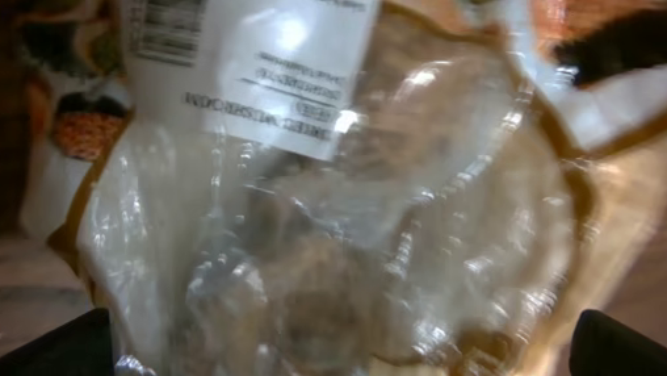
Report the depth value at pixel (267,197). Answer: 5.0 in
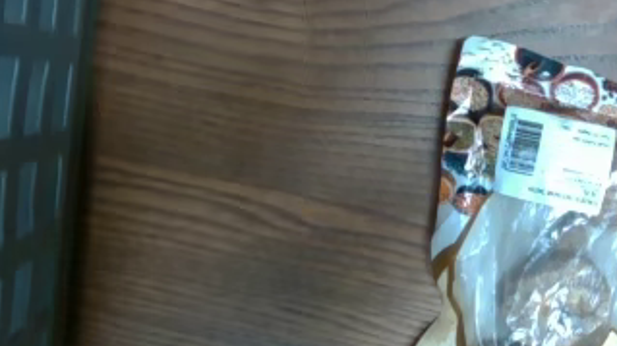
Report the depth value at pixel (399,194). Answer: 11.8 in
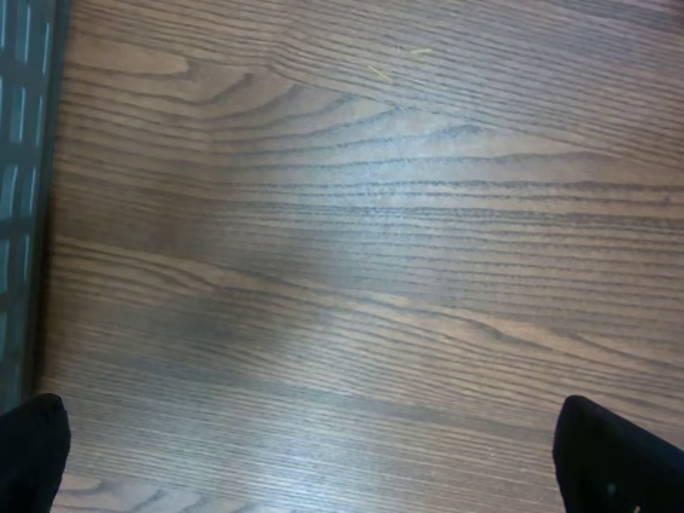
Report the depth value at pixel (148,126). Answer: 11.0 in
